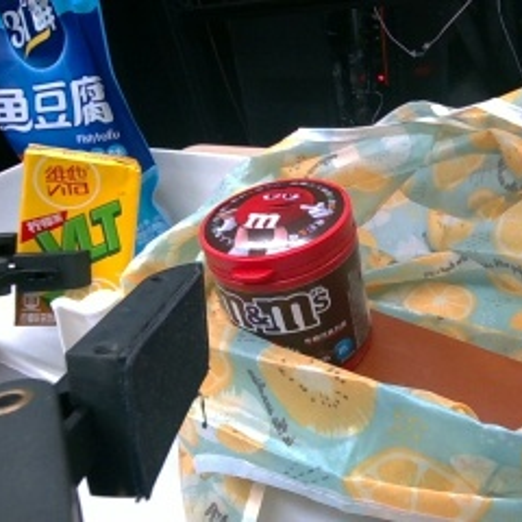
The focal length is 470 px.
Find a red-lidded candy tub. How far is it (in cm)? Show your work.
Pixel: (290, 266)
Edge pixels: (216, 286), (360, 265)
Apparent size = sqrt((360 - 216)**2 + (286 - 265)**2) = 146 px
Real size ~ 5.8 cm
Depth = focal length * real size / apparent size = 470 * 5.8 / 146 = 18.7 cm
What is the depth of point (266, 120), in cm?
164.9
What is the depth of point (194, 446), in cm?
18.3
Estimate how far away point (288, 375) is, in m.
0.172
